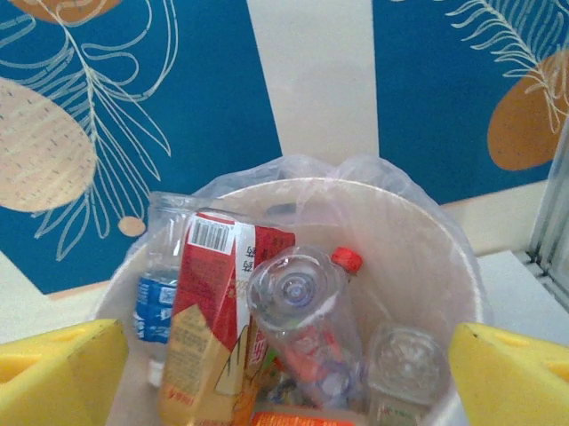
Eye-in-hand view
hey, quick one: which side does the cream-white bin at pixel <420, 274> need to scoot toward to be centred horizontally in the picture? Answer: left
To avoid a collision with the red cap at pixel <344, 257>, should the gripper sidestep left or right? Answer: left
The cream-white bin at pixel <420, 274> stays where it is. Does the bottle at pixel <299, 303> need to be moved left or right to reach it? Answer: right
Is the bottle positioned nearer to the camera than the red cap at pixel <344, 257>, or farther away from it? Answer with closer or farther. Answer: closer
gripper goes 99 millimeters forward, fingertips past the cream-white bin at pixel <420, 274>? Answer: nope
